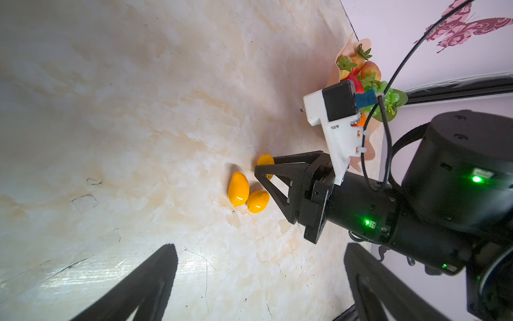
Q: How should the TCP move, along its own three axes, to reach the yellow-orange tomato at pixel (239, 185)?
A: 2.2 centimeters left / 4.0 centimeters down / 11.4 centimeters forward
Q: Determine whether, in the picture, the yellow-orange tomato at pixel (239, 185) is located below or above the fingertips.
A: above
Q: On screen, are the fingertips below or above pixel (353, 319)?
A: above
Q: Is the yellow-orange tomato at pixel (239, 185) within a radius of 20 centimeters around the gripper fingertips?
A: yes
